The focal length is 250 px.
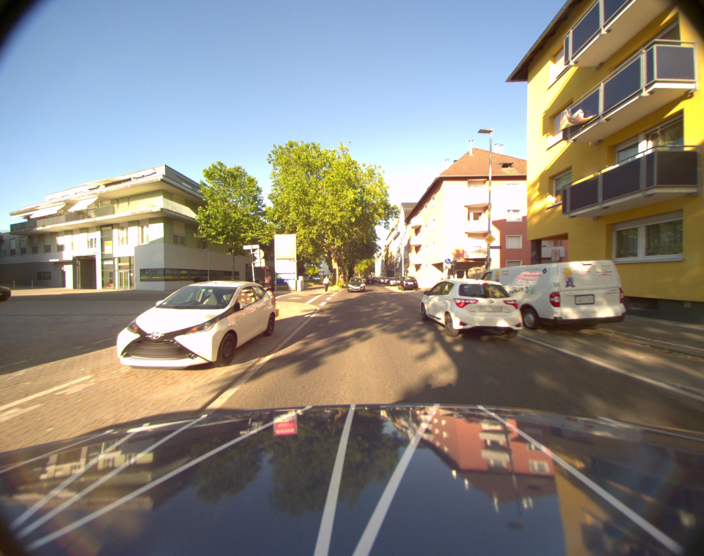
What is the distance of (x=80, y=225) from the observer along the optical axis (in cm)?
2998

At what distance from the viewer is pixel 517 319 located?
5.17 meters

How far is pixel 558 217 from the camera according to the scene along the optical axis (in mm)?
11115

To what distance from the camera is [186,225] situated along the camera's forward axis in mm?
29840

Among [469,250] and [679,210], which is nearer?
[679,210]

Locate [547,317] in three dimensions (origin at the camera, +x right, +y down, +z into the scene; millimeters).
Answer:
(5078, 954, 6454)

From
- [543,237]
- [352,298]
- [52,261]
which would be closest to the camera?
[543,237]

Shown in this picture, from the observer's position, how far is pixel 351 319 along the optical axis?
32.3ft

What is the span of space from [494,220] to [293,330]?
83.5 ft

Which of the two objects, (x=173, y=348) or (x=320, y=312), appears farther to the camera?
(x=320, y=312)

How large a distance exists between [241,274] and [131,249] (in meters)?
16.2

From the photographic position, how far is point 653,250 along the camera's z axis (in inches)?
314

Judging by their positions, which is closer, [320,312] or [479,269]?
[320,312]

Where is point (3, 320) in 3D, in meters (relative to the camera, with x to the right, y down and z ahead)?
(-13.19, 1.51, 9.33)

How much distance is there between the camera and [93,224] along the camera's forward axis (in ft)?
96.6

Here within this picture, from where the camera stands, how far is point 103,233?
3085 centimetres

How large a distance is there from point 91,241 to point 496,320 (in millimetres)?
45476

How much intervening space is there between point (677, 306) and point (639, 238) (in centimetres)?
237

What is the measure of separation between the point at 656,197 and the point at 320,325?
1035cm

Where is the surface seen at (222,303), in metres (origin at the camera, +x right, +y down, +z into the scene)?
(-3.51, 0.61, 6.62)

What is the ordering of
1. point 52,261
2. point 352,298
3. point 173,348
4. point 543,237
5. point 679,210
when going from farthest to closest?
point 52,261 → point 352,298 → point 543,237 → point 679,210 → point 173,348

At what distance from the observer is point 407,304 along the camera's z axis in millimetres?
14226

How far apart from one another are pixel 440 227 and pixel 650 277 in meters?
20.0
